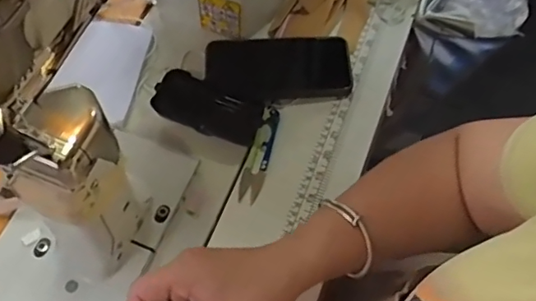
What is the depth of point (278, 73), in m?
0.562
